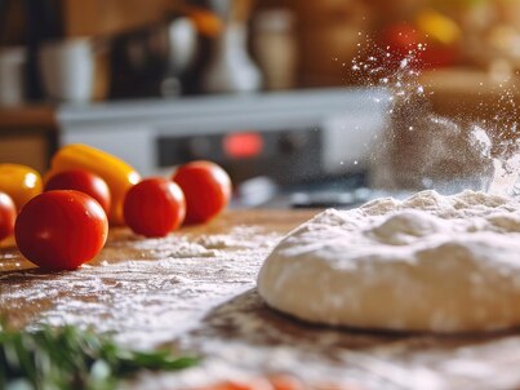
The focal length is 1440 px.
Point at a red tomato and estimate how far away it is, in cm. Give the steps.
Location: (61, 229)
Endpoints: (14, 235), (107, 222)
Size in pixels = sqrt((107 - 14)^2 + (235 - 222)^2) = 94 px
True size ≈ 6.6 cm
Depth = focal length * true size / size in pixels = 1440 * 6.6 / 94 = 101.1 cm
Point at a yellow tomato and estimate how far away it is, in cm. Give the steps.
Location: (101, 169)
Endpoints: (62, 147), (127, 191)
Size in pixels = sqrt((127 - 62)^2 + (191 - 147)^2) = 78 px
True size ≈ 6.6 cm
Depth = focal length * true size / size in pixels = 1440 * 6.6 / 78 = 121.8 cm
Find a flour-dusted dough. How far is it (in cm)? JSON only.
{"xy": [452, 265], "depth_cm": 83.8}
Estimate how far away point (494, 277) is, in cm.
83.2
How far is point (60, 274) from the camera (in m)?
1.003
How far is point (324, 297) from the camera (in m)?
0.842
